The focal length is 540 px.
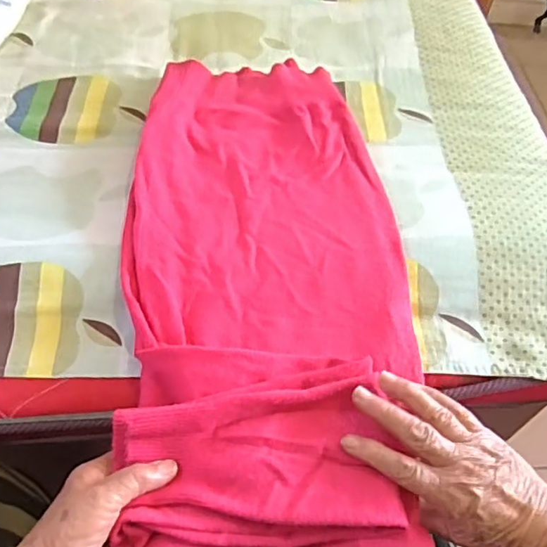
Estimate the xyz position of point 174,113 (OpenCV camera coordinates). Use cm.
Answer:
(-10.6, -16.5, 61.8)

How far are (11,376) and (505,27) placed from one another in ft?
5.781

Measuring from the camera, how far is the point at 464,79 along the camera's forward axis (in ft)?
2.335

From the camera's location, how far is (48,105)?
0.657 metres

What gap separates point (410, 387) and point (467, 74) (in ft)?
1.569

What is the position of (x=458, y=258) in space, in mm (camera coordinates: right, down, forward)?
(173, -10, 514)

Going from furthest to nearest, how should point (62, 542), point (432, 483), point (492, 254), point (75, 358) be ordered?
point (492, 254)
point (75, 358)
point (432, 483)
point (62, 542)

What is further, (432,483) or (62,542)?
(432,483)

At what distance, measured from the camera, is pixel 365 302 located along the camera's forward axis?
0.473 meters

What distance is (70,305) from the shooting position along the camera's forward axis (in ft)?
1.572

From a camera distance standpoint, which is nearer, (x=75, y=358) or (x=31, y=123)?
(x=75, y=358)

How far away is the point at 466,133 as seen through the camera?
25.46 inches

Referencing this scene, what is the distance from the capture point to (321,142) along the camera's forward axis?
23.94 inches

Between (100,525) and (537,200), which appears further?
(537,200)

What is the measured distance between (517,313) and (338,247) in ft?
0.570

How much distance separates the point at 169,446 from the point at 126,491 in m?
0.046

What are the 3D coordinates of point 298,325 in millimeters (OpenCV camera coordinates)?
(22, 47, 465)

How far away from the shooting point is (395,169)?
1.960 ft

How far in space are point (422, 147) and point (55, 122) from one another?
1.335 ft

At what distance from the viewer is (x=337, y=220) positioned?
0.529 metres

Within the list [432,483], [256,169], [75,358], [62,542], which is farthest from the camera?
[256,169]

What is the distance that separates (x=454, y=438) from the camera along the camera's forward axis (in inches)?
15.16

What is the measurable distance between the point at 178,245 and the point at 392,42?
446 mm
